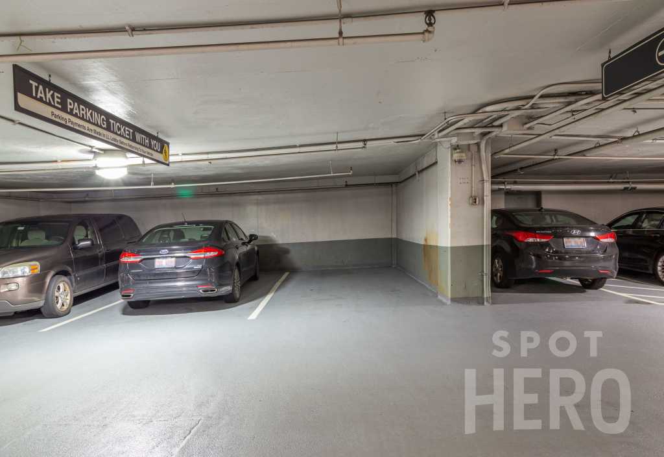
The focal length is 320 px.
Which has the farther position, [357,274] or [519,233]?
[357,274]

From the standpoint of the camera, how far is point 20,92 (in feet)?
8.98

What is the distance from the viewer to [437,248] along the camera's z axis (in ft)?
20.5

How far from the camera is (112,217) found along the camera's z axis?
7676 mm

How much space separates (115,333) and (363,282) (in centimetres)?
504

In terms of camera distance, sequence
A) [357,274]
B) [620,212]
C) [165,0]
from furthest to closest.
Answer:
[620,212]
[357,274]
[165,0]

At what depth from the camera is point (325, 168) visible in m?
8.89

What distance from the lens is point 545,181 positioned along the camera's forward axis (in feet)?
31.6

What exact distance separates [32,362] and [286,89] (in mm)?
4296

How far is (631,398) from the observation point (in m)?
2.58

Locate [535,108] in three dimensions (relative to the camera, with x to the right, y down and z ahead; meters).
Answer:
(2.73, -1.61, 4.25)

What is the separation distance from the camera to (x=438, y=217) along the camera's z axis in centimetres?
624

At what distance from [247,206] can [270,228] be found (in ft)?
3.45

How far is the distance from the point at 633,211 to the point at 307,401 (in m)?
9.40

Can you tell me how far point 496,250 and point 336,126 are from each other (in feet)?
13.8

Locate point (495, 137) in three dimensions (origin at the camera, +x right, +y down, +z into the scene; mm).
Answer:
(3068, -1701, 5961)

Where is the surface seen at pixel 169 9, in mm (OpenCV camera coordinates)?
(-1187, -1600, 2316)

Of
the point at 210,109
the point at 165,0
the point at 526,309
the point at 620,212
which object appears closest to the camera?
the point at 165,0

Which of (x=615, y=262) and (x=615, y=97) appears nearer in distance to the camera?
(x=615, y=97)

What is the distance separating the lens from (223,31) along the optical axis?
260 cm

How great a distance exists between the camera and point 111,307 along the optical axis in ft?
19.8

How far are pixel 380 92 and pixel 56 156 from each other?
674 cm
